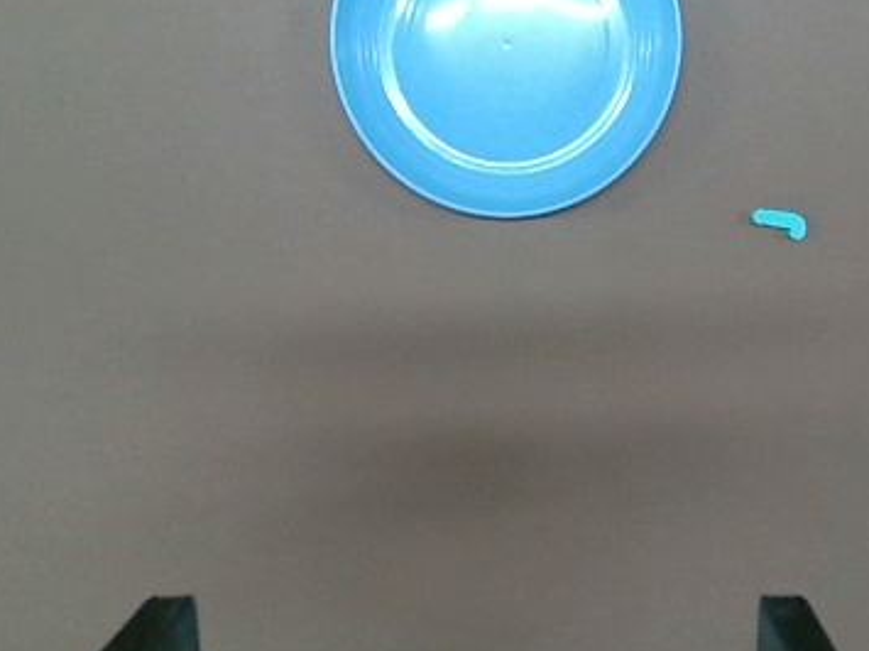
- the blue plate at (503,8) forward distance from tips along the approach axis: 15.8 inches
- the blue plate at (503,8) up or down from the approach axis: up
